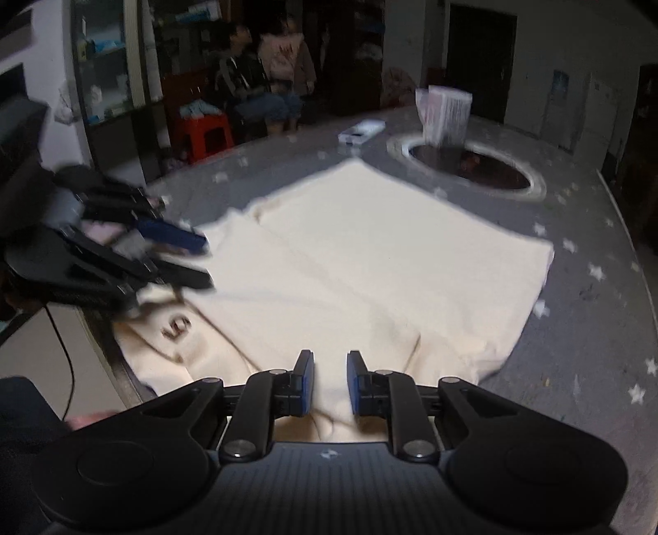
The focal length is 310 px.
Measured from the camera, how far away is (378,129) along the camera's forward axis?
1.798 ft

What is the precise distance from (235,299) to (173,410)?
0.438 feet

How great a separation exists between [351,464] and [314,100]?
4.296 meters

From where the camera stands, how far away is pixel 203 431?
6.4 cm

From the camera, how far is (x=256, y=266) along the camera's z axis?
0.222 metres

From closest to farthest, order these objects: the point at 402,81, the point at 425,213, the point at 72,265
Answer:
the point at 72,265 → the point at 425,213 → the point at 402,81

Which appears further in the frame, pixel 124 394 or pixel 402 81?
pixel 402 81

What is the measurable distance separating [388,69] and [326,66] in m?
0.870

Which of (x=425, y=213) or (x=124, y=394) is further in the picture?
(x=425, y=213)

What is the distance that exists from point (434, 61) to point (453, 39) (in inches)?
23.74

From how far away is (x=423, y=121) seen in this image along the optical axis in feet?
1.801

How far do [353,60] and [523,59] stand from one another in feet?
8.327

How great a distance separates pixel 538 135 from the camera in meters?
3.328

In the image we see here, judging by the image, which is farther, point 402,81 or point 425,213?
point 402,81

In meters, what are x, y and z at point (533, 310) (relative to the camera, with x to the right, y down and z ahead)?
(0.171, 0.021, 0.215)

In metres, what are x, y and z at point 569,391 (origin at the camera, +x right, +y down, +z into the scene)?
(0.171, 0.076, 0.157)

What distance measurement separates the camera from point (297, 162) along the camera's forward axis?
0.431 meters

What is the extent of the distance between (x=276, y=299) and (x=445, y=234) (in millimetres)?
179

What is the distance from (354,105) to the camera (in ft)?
11.450

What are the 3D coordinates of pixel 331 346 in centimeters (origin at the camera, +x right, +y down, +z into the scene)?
(0.1, 3.5, 17.5)

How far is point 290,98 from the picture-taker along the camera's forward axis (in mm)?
1797

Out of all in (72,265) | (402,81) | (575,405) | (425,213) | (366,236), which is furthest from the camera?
(402,81)

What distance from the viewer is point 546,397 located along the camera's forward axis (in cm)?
15.7
